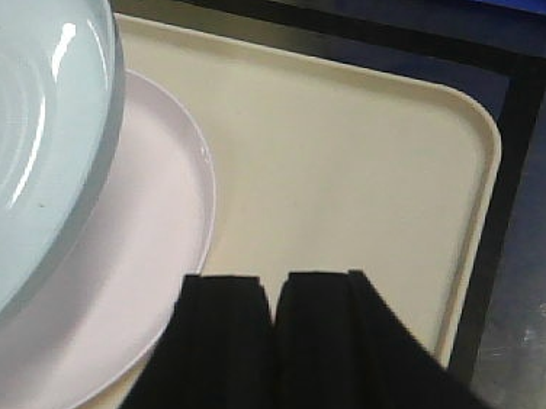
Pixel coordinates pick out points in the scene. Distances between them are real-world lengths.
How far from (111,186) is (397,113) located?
13.8 cm

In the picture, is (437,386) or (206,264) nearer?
(437,386)

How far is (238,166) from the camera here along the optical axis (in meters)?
0.333

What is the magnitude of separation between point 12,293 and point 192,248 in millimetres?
99

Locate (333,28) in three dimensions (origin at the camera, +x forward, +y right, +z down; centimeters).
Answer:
(37.6, 3.2, -9.4)

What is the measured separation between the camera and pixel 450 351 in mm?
277

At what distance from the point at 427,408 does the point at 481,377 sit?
0.206 metres

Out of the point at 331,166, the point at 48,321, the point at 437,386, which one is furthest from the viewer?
the point at 331,166

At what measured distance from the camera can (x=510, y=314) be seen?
0.939ft

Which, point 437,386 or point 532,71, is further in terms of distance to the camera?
point 532,71

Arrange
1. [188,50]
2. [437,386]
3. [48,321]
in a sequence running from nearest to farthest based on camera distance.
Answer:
1. [437,386]
2. [48,321]
3. [188,50]

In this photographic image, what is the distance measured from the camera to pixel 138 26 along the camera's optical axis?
1.231 ft

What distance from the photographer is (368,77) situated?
1.119 feet

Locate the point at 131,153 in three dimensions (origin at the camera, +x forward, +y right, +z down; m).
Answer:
(0.338, -0.067, -0.024)

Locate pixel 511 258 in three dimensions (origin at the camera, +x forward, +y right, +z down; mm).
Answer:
(298, 98, 22)

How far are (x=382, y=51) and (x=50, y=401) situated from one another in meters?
0.224

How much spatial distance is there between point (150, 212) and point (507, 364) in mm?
159

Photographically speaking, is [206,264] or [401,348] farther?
[206,264]

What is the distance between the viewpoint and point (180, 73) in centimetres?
36.3

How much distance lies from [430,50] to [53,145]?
19.8 centimetres

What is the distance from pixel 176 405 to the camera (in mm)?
87

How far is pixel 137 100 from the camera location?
348 millimetres

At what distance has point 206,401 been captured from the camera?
0.287ft
